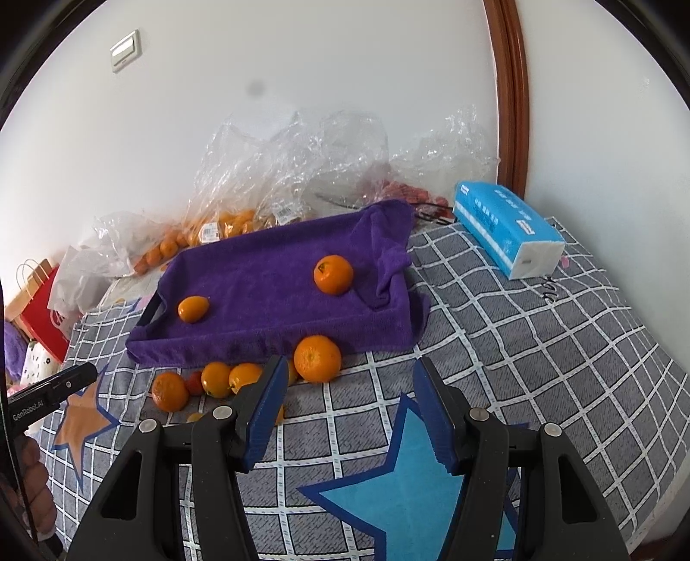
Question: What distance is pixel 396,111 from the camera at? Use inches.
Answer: 16.6 inches.

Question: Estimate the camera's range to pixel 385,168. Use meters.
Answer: 0.363 meters.

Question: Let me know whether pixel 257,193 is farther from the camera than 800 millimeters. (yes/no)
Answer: No.

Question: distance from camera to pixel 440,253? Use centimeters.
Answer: 32.1 centimeters.

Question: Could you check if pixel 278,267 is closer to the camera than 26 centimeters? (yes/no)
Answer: No.

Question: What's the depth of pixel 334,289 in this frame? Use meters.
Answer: 0.278 meters.

